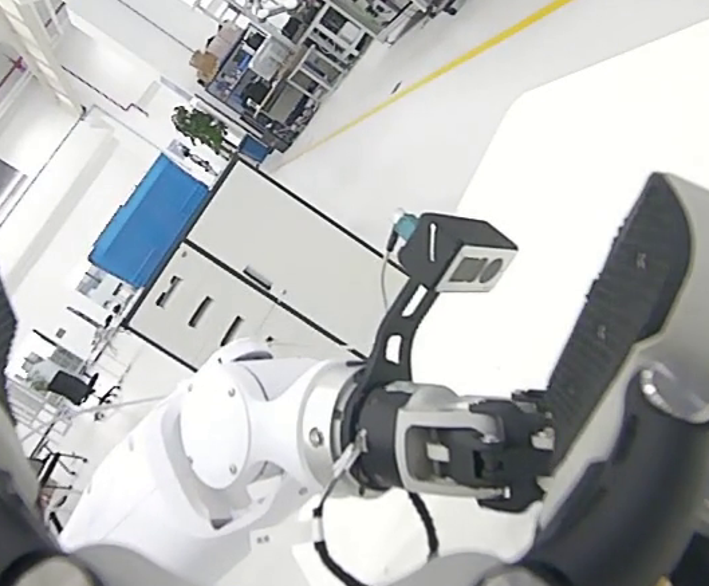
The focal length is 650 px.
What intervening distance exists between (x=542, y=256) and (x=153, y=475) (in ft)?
1.263

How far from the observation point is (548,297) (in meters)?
0.579

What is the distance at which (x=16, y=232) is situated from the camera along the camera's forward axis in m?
7.028

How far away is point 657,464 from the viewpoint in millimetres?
85

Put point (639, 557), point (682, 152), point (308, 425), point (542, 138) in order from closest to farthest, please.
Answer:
1. point (639, 557)
2. point (308, 425)
3. point (682, 152)
4. point (542, 138)

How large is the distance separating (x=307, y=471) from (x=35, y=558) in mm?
348

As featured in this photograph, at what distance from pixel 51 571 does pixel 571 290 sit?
53.2 centimetres

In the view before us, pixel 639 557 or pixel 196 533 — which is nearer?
pixel 639 557

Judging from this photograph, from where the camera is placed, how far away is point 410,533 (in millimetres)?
602

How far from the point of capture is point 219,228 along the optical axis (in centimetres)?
229.7

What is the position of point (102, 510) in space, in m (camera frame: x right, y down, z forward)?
(-0.182, 0.161, 0.480)

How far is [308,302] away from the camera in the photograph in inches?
95.72

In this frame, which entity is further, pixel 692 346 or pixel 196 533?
pixel 196 533

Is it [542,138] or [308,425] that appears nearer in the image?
[308,425]

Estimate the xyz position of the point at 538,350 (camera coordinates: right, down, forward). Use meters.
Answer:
(0.151, 0.044, 0.554)

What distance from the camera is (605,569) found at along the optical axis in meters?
0.079

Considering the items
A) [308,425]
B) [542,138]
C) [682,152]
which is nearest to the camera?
[308,425]

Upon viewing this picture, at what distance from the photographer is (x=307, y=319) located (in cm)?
240.4

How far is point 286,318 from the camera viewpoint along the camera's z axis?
2379 millimetres

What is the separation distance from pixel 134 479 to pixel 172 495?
1.56 inches

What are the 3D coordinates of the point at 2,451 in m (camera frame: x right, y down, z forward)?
(-0.047, 0.022, 0.086)

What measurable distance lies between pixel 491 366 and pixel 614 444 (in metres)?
0.528

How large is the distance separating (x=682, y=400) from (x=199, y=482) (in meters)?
0.408
